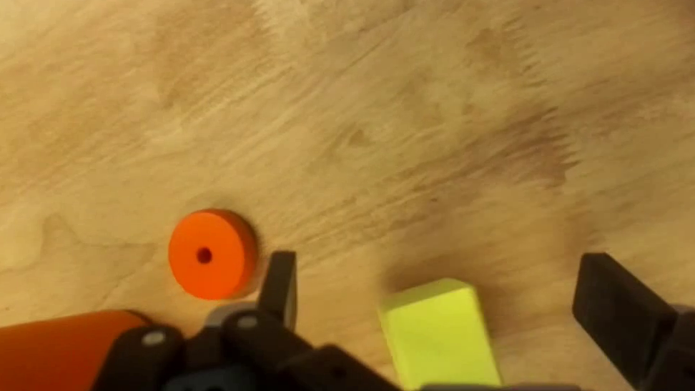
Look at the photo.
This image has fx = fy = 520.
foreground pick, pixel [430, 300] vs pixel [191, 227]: pixel [430, 300]
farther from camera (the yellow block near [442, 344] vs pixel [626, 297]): yellow block near [442, 344]
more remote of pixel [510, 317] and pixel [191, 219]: pixel [191, 219]
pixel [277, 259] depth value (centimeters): 14.6
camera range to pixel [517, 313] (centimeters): 18.1
